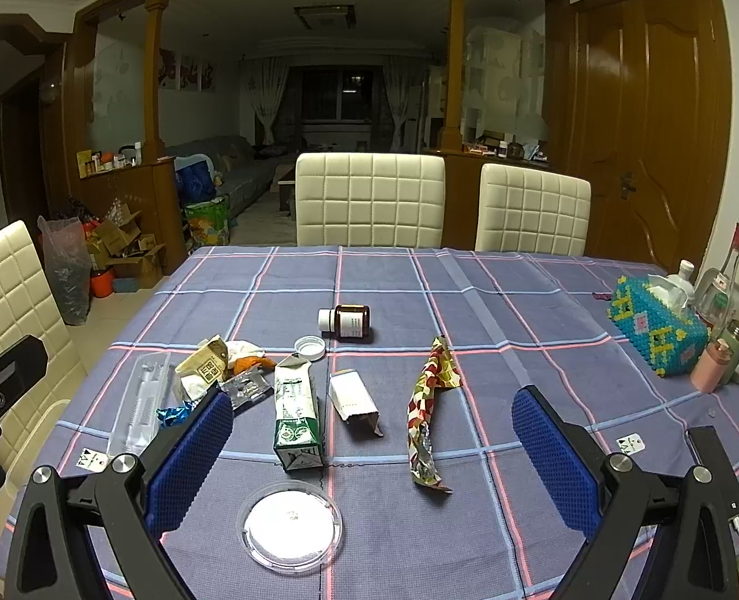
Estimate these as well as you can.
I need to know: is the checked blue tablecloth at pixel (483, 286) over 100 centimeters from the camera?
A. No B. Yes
A.
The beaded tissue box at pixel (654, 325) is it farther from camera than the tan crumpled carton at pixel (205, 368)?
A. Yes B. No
A.
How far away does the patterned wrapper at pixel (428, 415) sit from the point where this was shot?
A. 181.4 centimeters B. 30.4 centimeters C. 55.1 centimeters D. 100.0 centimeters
B.
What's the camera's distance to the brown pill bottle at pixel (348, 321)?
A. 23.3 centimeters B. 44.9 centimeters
B.
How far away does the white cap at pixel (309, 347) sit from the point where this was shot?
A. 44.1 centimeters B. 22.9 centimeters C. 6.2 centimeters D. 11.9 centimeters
A.
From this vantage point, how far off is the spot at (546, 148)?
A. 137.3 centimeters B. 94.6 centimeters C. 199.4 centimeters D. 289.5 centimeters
C.
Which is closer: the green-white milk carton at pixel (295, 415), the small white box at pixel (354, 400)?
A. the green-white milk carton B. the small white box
A.
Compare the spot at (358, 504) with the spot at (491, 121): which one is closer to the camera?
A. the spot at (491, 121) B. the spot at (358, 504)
B.
